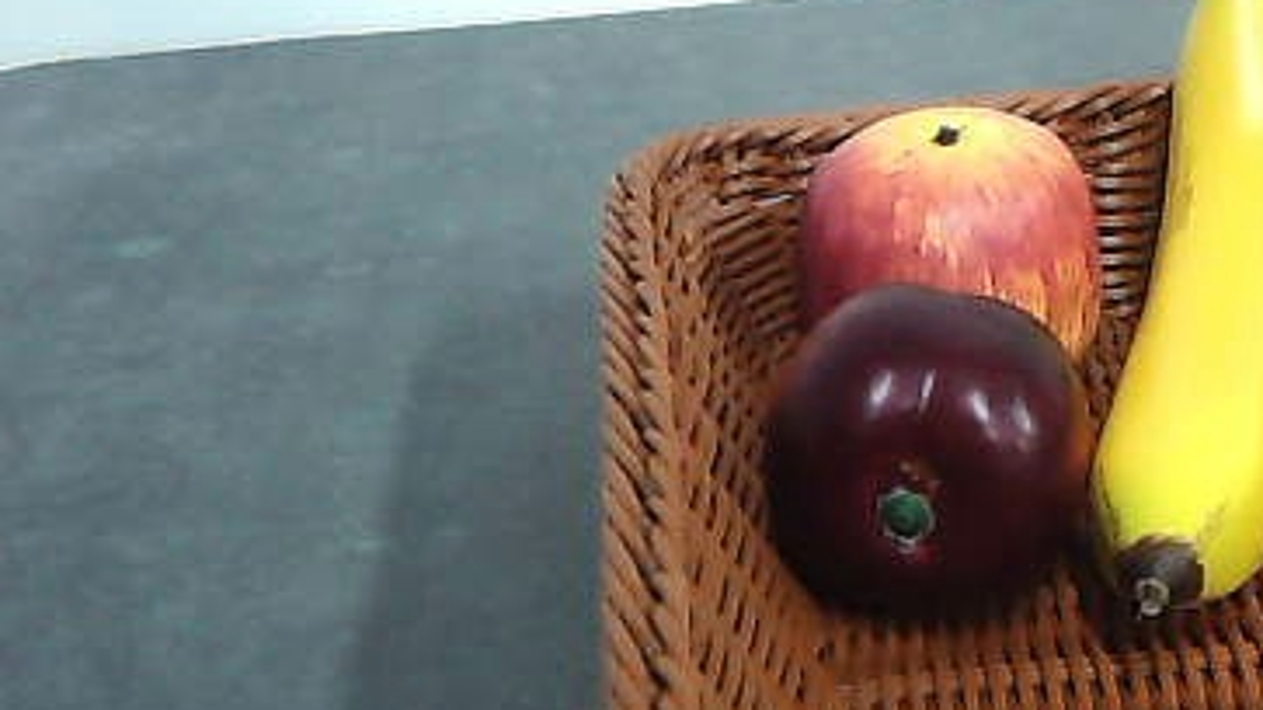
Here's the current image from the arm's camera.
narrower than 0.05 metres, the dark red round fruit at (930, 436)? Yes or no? No
